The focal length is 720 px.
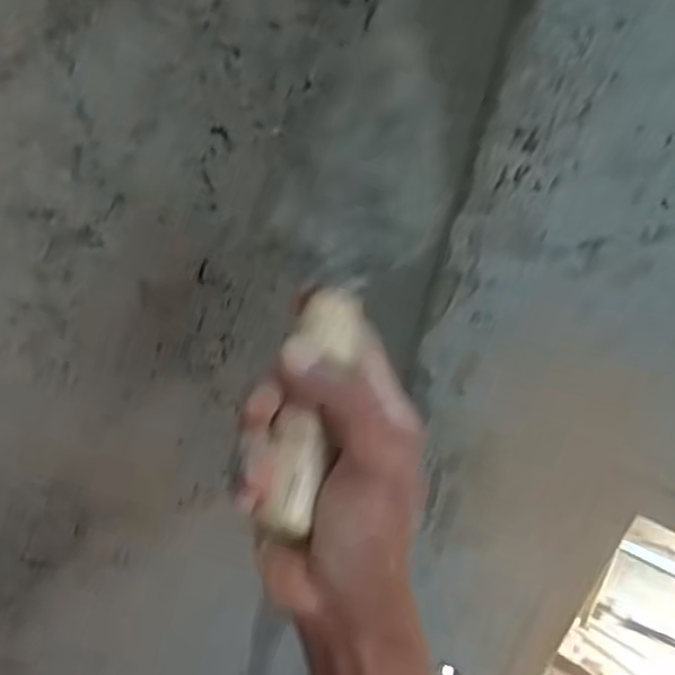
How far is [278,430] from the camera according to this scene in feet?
1.105

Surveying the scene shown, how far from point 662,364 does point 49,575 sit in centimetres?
80.4

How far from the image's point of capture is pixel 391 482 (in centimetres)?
30.6

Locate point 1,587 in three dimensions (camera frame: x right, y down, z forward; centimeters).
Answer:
(-30.7, 22.7, 58.8)

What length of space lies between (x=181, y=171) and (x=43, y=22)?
164 mm

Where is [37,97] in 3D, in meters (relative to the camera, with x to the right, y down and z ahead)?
(-0.197, -0.151, 0.477)

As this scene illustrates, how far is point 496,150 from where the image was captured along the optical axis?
1048 millimetres

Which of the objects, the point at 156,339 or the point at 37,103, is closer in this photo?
the point at 37,103

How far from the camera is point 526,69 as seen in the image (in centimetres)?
101.6

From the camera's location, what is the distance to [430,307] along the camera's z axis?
1158 millimetres

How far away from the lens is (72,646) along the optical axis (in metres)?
0.714

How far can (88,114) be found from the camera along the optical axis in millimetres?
507

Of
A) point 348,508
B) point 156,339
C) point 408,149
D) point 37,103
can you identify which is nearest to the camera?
point 348,508

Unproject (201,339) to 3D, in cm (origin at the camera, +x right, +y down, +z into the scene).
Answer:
(-13.9, 0.6, 71.4)

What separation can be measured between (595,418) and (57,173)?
2.742ft

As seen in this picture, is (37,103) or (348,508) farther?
(37,103)

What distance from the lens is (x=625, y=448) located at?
1.074 meters

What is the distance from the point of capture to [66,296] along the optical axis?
543 mm

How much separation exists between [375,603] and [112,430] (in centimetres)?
40.8

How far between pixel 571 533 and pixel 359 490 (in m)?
0.933

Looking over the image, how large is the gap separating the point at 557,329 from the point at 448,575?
0.479m

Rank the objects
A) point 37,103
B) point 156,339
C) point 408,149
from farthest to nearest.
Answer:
point 156,339, point 37,103, point 408,149

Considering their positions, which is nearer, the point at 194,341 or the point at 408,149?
the point at 408,149
